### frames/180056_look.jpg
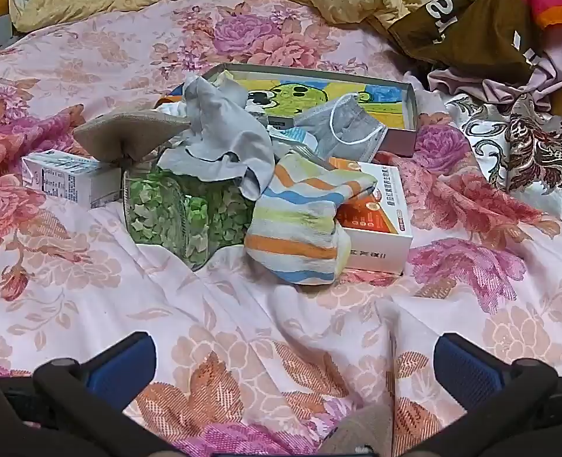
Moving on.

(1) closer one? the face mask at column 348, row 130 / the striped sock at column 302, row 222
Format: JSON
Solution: {"value": "striped sock"}
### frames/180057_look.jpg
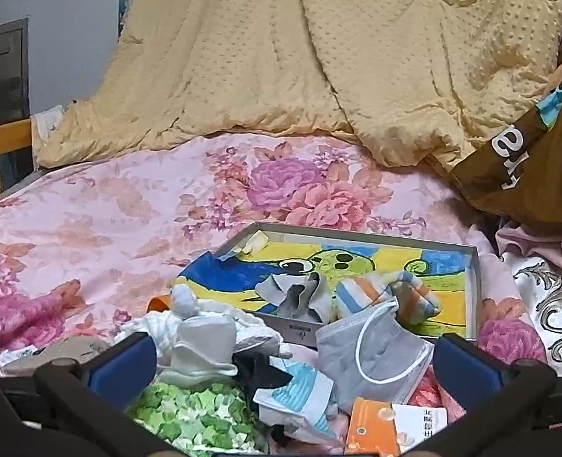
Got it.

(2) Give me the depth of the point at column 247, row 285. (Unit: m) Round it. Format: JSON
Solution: {"value_m": 0.58}
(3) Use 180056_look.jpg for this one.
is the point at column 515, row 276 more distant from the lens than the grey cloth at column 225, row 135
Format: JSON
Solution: {"value": false}
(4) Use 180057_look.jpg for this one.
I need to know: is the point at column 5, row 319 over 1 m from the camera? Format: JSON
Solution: {"value": false}
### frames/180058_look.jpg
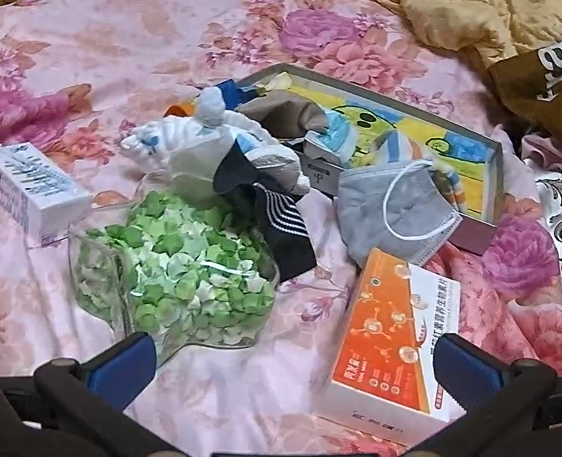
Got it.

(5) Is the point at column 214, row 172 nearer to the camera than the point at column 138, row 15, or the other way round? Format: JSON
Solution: {"value": "point at column 214, row 172"}
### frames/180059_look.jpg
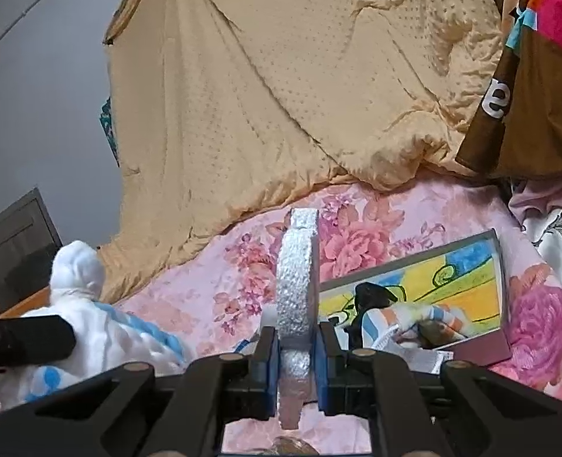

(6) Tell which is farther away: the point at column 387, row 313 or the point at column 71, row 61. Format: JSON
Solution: {"value": "point at column 71, row 61"}
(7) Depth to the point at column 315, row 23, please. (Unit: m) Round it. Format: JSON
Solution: {"value_m": 1.02}
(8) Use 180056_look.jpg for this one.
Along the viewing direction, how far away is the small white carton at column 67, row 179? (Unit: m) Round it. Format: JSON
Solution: {"value_m": 0.41}
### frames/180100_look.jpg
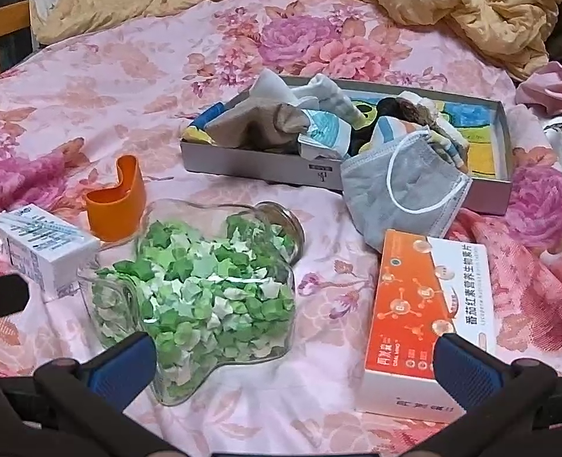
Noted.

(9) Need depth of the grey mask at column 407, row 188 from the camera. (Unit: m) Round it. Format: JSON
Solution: {"value_m": 0.32}
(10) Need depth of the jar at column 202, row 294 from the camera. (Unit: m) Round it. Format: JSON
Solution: {"value_m": 0.26}
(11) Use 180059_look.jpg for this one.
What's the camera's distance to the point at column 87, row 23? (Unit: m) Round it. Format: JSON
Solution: {"value_m": 1.39}
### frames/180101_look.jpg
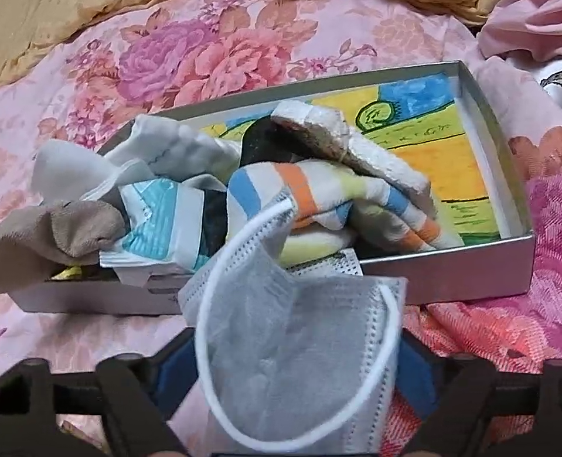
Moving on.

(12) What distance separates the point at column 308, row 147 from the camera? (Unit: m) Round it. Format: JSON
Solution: {"value_m": 0.21}
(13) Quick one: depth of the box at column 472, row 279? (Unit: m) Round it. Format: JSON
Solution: {"value_m": 0.18}
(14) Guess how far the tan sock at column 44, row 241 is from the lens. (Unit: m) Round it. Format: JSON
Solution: {"value_m": 0.18}
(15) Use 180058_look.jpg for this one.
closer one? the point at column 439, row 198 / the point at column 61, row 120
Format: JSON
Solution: {"value": "point at column 439, row 198"}
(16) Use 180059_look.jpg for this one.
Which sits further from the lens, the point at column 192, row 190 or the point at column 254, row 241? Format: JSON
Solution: {"value": "point at column 192, row 190"}
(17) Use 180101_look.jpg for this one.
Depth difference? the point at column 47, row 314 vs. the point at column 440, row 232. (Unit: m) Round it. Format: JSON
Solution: {"value_m": 0.09}
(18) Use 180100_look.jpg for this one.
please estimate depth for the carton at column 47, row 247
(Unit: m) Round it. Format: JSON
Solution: {"value_m": 0.31}
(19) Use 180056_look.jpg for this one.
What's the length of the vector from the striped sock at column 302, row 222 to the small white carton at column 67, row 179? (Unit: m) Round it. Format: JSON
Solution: {"value_m": 0.25}
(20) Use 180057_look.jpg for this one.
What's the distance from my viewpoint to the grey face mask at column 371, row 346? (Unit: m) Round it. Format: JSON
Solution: {"value_m": 0.35}
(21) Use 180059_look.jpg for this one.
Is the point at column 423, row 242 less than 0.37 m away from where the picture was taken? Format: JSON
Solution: {"value": false}
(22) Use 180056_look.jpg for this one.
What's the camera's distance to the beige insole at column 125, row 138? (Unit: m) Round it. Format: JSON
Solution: {"value_m": 0.39}
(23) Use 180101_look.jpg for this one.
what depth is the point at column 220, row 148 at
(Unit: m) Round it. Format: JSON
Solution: {"value_m": 0.28}
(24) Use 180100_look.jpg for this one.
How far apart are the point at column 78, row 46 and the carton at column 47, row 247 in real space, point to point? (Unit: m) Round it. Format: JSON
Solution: {"value_m": 0.46}
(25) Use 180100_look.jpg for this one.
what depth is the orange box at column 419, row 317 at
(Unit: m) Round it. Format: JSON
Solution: {"value_m": 0.24}
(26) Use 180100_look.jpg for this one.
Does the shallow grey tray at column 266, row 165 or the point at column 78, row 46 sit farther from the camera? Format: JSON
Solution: {"value": "point at column 78, row 46"}
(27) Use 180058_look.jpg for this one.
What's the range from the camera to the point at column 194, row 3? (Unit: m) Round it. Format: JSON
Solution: {"value_m": 0.68}
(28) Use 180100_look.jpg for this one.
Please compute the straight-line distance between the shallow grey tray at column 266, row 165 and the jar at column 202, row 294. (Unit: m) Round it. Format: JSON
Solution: {"value_m": 0.21}
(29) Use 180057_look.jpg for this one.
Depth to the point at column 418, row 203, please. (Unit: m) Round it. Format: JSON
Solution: {"value_m": 0.72}
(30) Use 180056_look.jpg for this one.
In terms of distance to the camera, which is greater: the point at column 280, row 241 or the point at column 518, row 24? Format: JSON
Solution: {"value": "point at column 518, row 24"}
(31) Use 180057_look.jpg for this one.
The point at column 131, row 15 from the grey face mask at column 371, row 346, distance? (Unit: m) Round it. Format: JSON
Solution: {"value_m": 1.21}
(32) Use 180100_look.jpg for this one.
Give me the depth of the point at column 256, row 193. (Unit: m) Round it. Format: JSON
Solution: {"value_m": 0.44}
